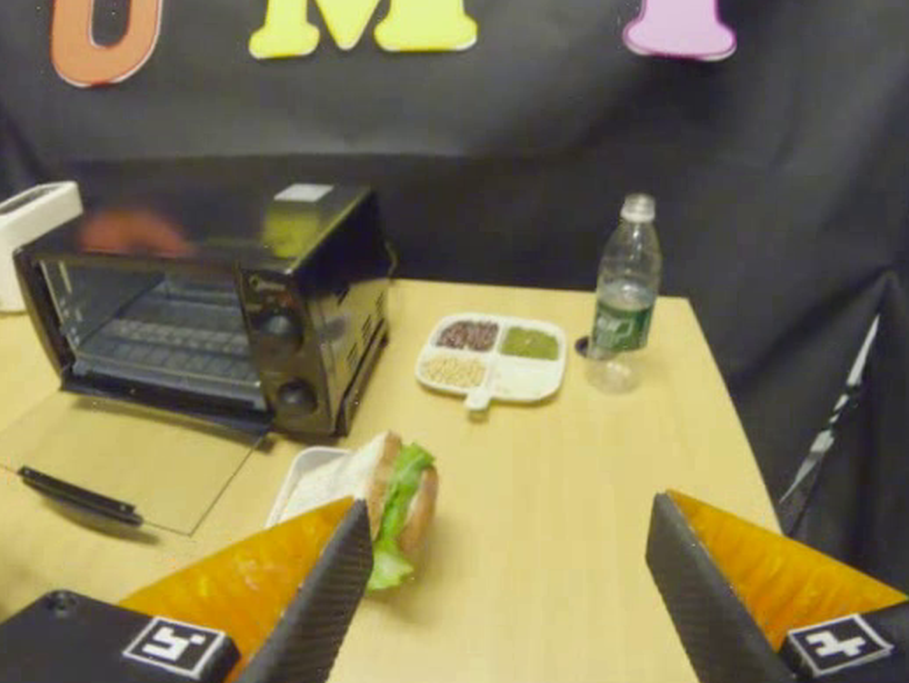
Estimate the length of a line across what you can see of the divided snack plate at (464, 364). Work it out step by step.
Actual size ~ 16.0 cm
Opposite edges: (418, 356), (564, 368)
Size in the image = sqrt((564 - 418)**2 + (368 - 356)**2) = 146 px
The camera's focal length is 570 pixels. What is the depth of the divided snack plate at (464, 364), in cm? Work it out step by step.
Distance = focal length * actual size / size in the image = 570 * 16.0 / 146 = 62.5 cm
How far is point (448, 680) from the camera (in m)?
0.271
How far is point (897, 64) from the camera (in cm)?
59.8
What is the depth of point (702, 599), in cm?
9.6
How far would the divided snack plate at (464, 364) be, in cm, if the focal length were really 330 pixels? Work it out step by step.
Distance = focal length * actual size / size in the image = 330 * 16.0 / 146 = 36.2 cm
